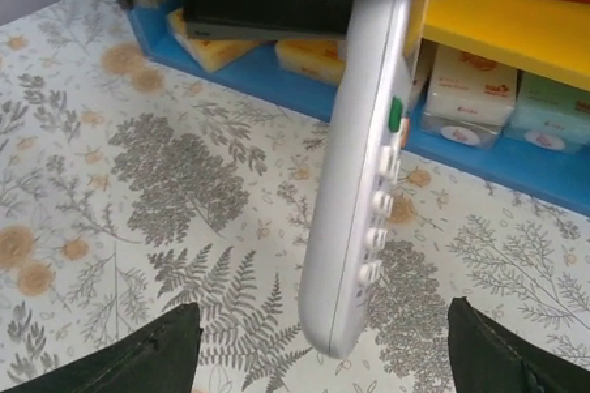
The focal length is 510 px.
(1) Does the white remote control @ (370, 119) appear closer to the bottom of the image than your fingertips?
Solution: No.
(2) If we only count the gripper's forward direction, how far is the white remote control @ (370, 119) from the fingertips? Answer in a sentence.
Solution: In the gripper's forward direction, the gap from the tips to the white remote control @ (370, 119) measures 3.9 centimetres.
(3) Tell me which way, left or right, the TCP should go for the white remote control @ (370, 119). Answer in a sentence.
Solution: Horizontally, the white remote control @ (370, 119) is offset from the gripper to the right.
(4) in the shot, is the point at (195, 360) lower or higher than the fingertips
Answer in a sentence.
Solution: In the shot, the point at (195, 360) appears lower than the fingertips.
